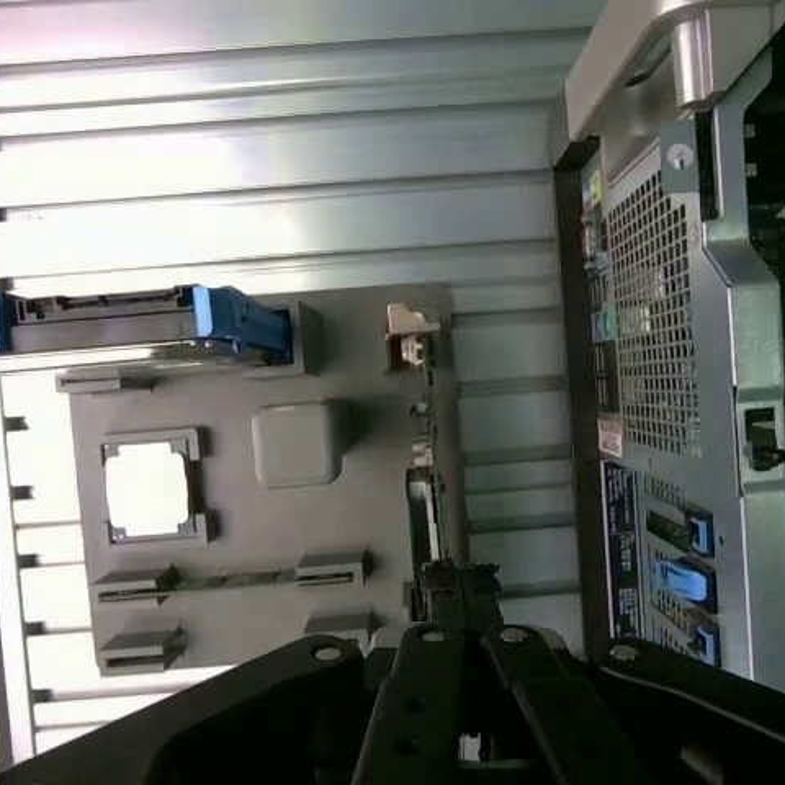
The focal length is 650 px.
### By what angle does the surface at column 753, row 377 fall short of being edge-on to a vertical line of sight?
89°.

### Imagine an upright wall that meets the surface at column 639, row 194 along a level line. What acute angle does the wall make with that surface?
1°.

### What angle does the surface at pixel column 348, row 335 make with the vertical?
89°.

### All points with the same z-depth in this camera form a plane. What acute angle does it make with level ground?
3°.

